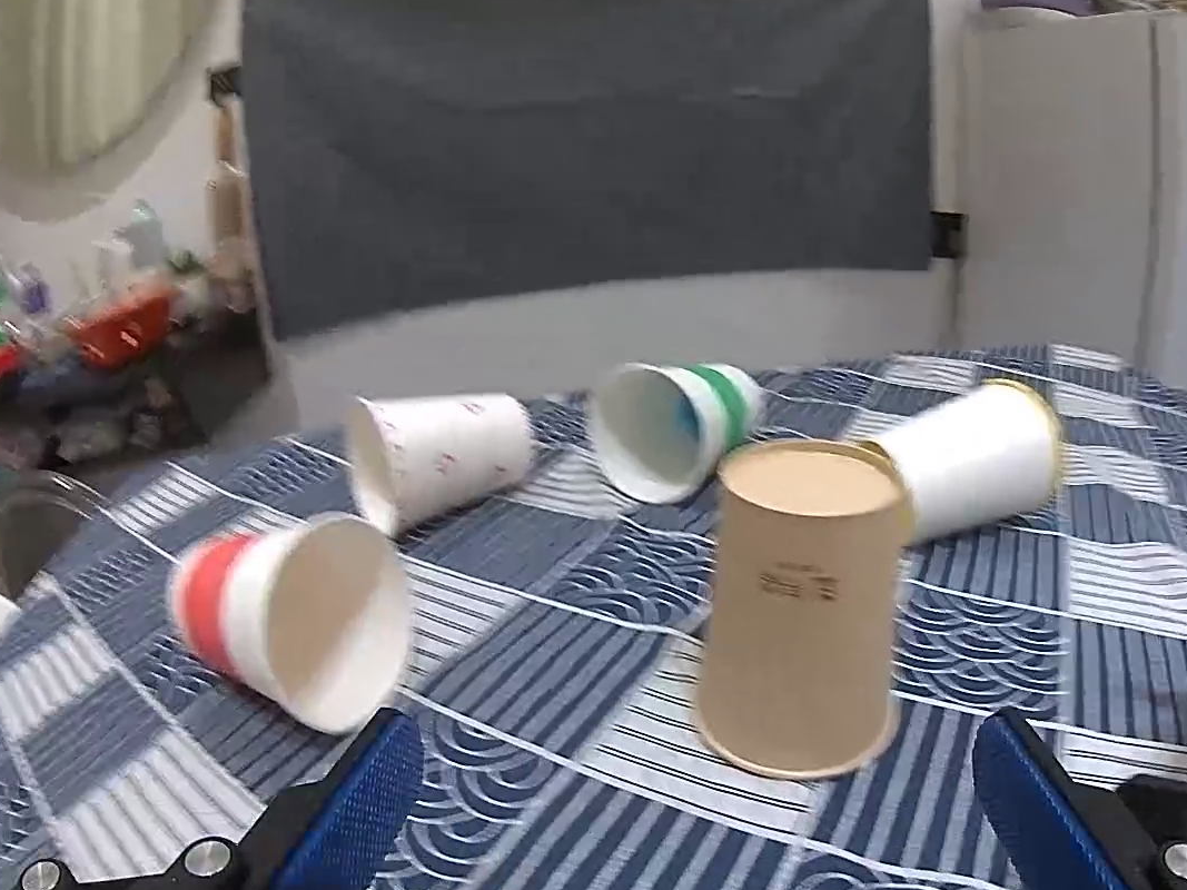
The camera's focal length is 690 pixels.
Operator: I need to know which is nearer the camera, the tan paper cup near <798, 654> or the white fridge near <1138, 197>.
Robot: the tan paper cup
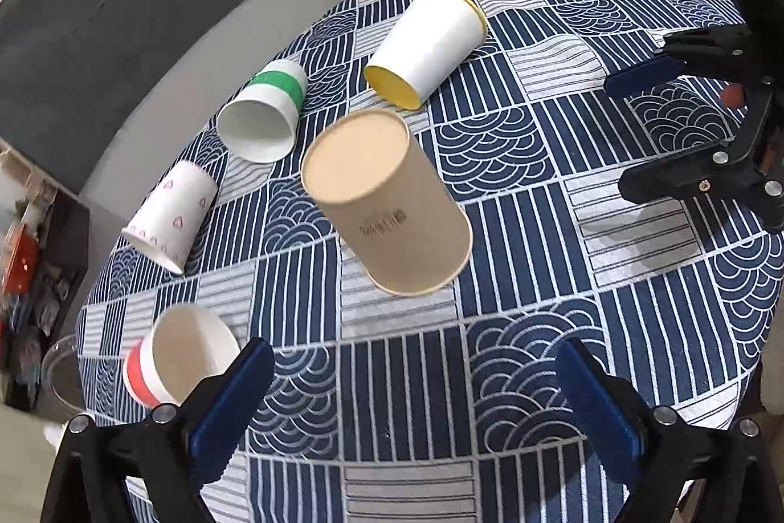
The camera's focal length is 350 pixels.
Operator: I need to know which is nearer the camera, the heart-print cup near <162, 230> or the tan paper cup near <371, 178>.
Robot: the tan paper cup
